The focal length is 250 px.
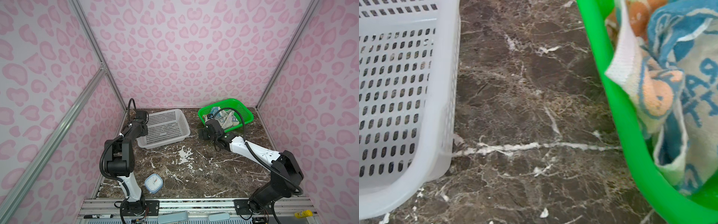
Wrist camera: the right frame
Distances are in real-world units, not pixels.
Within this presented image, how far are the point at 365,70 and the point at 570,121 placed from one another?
0.26 metres

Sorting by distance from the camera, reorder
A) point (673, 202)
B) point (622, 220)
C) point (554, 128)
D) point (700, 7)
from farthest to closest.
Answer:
point (554, 128) → point (622, 220) → point (700, 7) → point (673, 202)

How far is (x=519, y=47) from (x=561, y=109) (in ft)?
0.32

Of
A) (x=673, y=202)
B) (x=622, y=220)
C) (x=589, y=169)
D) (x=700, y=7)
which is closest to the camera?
(x=673, y=202)

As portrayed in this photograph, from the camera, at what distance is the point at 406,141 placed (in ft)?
0.99

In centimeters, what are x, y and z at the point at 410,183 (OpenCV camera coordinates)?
(-8.1, 4.3, 18.5)

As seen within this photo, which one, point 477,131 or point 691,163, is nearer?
point 691,163

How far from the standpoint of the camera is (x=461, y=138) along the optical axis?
0.968 feet

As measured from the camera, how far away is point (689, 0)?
21.1 cm

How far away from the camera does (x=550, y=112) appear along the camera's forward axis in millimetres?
286

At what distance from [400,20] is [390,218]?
22.3 centimetres

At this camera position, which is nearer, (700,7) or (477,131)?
(700,7)

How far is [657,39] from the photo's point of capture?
0.787 feet

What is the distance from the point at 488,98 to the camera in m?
0.31

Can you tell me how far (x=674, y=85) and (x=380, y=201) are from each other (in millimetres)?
218

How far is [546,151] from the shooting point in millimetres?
272

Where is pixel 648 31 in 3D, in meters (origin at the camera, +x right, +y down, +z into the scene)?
(0.114, -0.078, 0.242)

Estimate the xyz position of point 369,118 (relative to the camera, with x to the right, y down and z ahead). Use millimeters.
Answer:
(-184, 5, 319)

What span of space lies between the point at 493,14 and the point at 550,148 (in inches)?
7.56

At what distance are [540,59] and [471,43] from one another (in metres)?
0.10

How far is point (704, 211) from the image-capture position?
0.15 meters

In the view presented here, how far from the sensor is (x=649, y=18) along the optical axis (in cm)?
26.4
